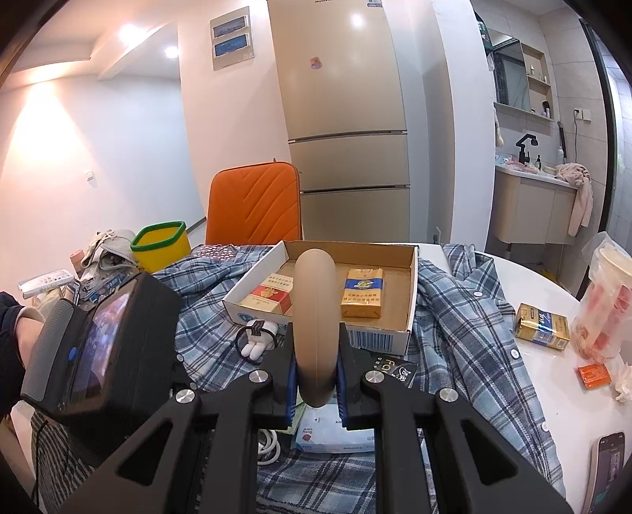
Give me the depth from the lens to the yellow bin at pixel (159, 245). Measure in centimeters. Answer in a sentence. The depth of the yellow bin at pixel (159, 245) is 43.7 centimeters.
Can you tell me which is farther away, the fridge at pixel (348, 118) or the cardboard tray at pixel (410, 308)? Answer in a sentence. Between the fridge at pixel (348, 118) and the cardboard tray at pixel (410, 308), the object deeper in the scene is the fridge.
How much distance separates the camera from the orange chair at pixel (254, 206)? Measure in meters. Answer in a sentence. The orange chair at pixel (254, 206) appears at a camera distance of 0.629 meters.
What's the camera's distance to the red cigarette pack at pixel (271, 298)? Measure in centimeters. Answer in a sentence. In camera coordinates, the red cigarette pack at pixel (271, 298) has a depth of 32.6 centimeters.
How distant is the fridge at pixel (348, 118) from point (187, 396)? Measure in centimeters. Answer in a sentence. The distance from point (187, 396) to the fridge at pixel (348, 118) is 105.6 centimeters.
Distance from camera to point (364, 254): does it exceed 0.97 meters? no
